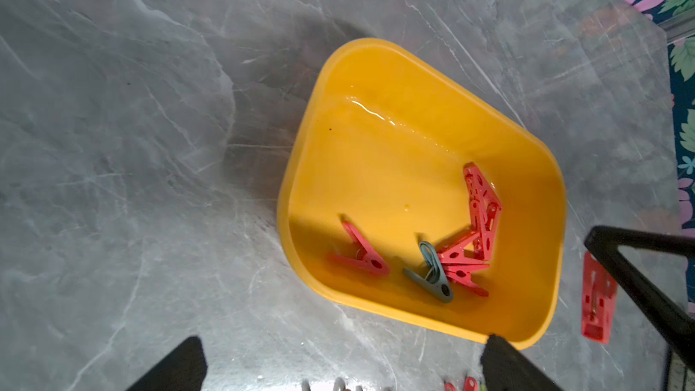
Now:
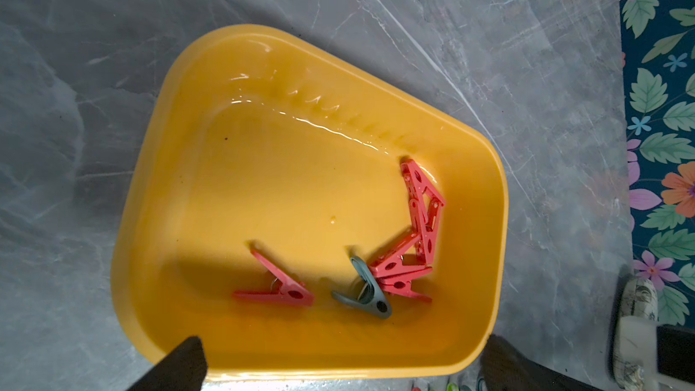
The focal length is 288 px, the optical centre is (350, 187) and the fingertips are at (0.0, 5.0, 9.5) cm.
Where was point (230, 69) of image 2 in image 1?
[349, 72]
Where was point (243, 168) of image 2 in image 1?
[341, 154]
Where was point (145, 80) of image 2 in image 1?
[278, 78]
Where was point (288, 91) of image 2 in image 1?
[382, 95]
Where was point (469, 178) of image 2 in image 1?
[528, 188]
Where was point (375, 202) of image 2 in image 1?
[441, 198]
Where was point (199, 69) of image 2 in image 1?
[339, 69]
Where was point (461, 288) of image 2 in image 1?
[516, 287]
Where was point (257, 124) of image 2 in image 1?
[353, 120]
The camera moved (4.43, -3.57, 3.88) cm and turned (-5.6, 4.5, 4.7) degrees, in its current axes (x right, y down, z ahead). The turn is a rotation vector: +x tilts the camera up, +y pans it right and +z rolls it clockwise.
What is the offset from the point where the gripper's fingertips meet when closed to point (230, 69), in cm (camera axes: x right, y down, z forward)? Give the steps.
Match in image 1: (349, 72)
Lens distortion: small
With the camera's turn undone = (349, 72) rotated by (5.6, -4.5, -4.7) degrees = (315, 39)
Shift in x = 315 - 230 = 85 px
Pixels from centre = 315 - 350 = -35 px
Depth = (focal length * move right - pixels from centre * move ahead) / shift = (288 * 4.43 - (-35) * 3.88) / 85 = (1275.84 - (-135.8)) / 85 = 1411.64 / 85 = 16.6 cm
Right of the camera ~ -6.9 cm
Down from the camera ~ -6.4 cm
Offset = (right, down, depth) - fingertips = (-6.9, -6.4, 16.6) - (0.0, 5.0, 9.5) = (-6.9, -11.4, 7.1) cm
Between the fingers? no
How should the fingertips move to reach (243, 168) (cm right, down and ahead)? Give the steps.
Match in image 1: (341, 154)
Lens distortion: small
With the camera's turn undone = (341, 154) rotated by (5.6, -4.5, -4.7) degrees = (314, 127)
Shift in x = 314 - 243 = 71 px
Pixels from centre = 314 - 350 = -36 px
Depth = (focal length * move right - pixels from centre * move ahead) / shift = (288 * 4.43 - (-36) * 3.88) / 71 = (1275.84 - (-139.68)) / 71 = 1415.52 / 71 = 19.9 cm
Right of the camera = (x - centre x) * depth / focal length = (243 - 350) * 19.9 / 288 = -7.4 cm
Down from the camera = (y - centre y) * depth / focal length = (168 - 187) * 19.9 / 288 = -1.3 cm
Offset = (right, down, depth) - fingertips = (-7.4, -1.3, 19.9) - (0.0, 5.0, 9.5) = (-7.4, -6.3, 10.4) cm
Between the fingers? no
